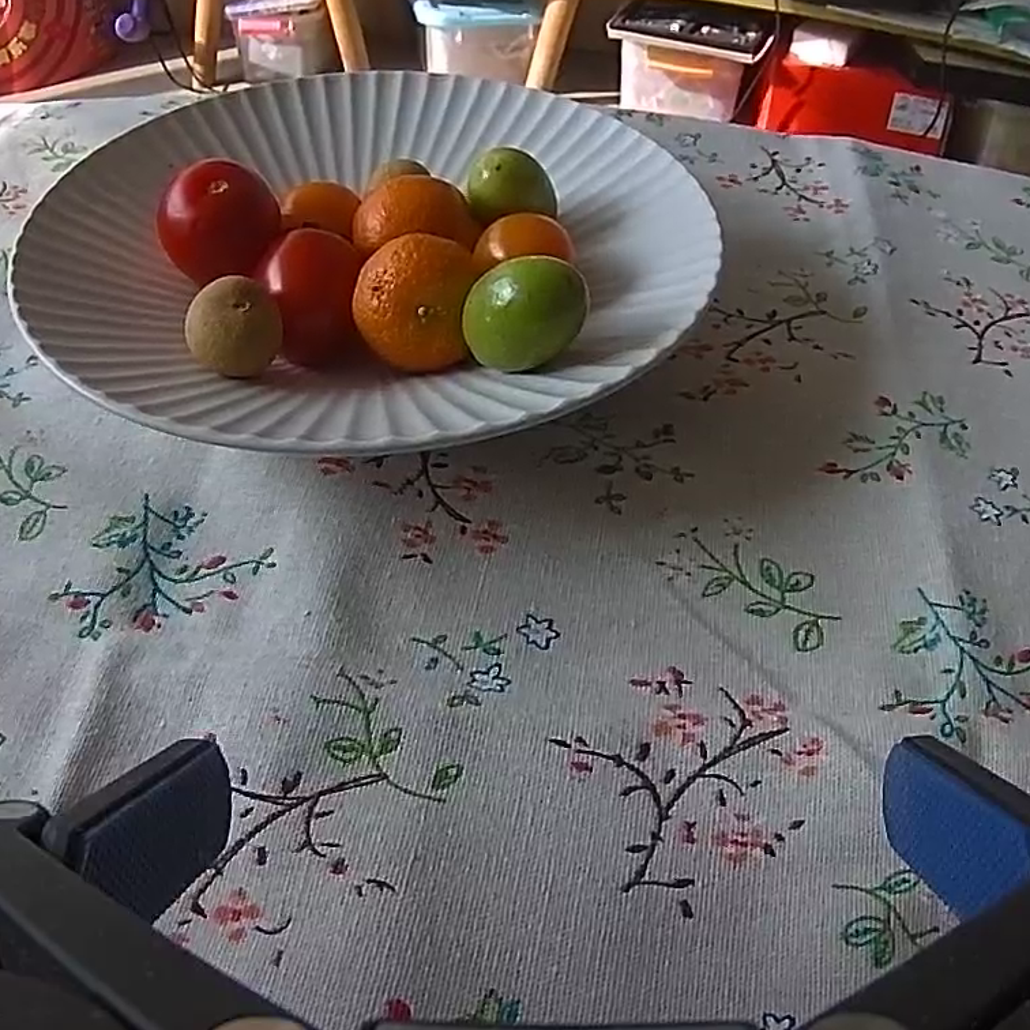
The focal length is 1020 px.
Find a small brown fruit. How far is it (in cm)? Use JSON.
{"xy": [232, 324], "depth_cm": 24.0}
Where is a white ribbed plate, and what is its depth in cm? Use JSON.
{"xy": [647, 267], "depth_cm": 28.2}
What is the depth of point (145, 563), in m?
0.233
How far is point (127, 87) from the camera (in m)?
1.177
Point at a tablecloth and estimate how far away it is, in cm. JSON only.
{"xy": [974, 458], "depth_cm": 26.8}
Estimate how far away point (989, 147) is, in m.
1.097
